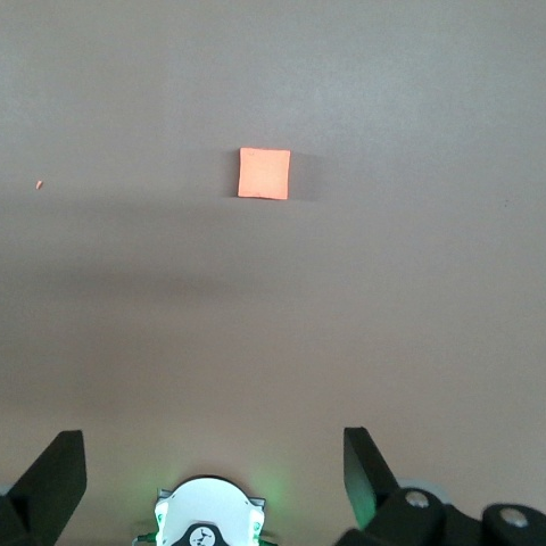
move to the orange block at column 264, row 173 in tool frame: Right by 4.0 centimeters; up by 14.0 centimeters; forward by 40.1 centimeters
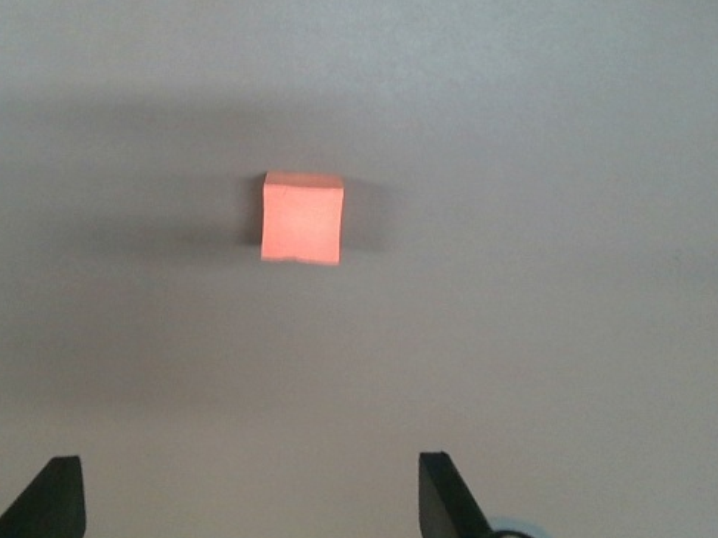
move to the orange block in tool frame: Right by 2.3 centimeters; up by 5.6 centimeters; forward by 29.2 centimeters
